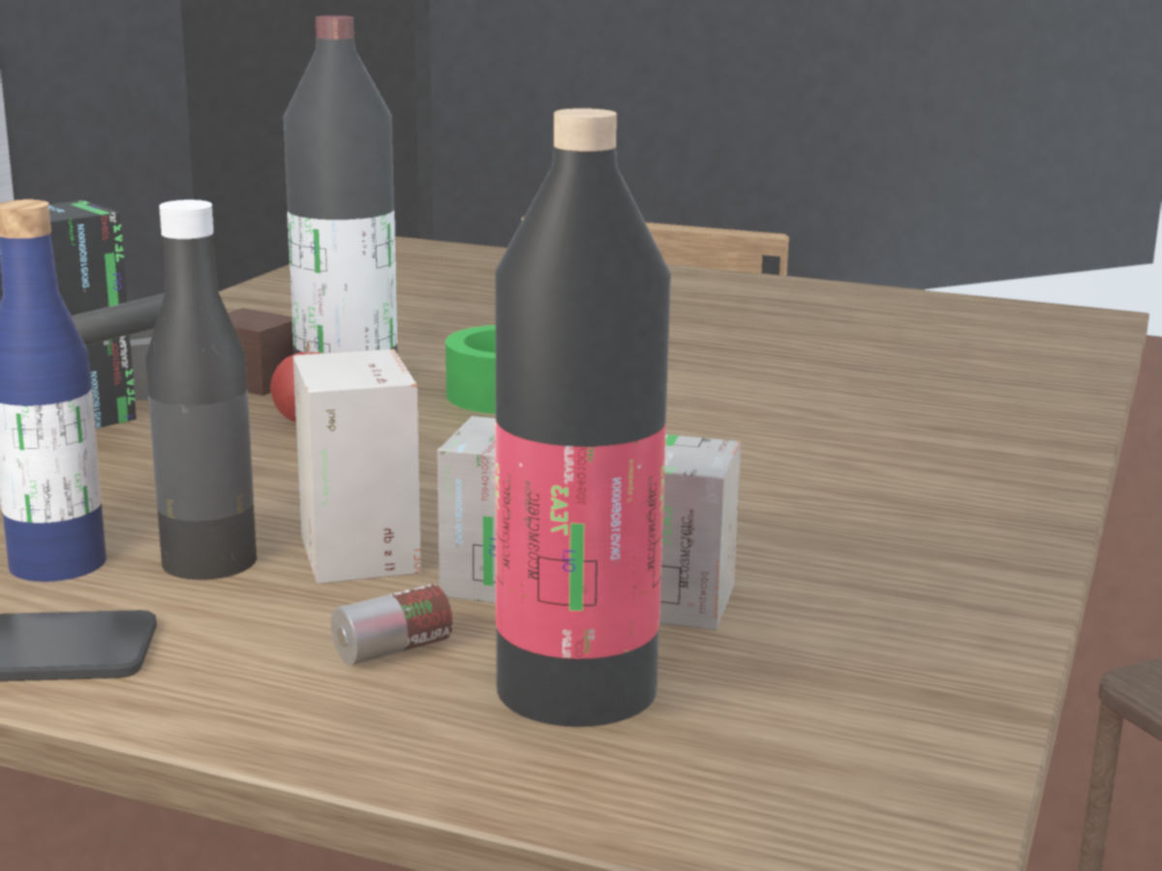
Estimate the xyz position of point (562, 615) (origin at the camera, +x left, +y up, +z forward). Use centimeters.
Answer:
(1.0, -9.1, 81.5)

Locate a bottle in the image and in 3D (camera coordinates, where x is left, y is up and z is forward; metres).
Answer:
[45, 412], at (0.322, 0.014, 0.963)

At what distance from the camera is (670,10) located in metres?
4.898

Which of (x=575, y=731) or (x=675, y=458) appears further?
(x=675, y=458)

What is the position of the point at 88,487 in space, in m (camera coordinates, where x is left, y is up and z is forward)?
(0.306, -0.032, 0.996)

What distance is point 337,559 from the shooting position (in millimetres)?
998

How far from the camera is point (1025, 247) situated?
5802 millimetres

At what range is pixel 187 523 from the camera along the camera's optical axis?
99.1 centimetres

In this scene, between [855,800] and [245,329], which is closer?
[855,800]

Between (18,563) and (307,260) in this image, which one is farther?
(307,260)

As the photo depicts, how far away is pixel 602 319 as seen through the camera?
765mm

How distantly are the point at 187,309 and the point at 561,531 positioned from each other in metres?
0.302

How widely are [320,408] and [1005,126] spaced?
5.027m

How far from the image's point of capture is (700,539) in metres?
0.929

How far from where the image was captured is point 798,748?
2.683 ft

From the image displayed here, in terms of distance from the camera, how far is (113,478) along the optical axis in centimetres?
117.0

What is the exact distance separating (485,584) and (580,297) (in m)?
0.270

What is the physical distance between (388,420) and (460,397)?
35.8cm
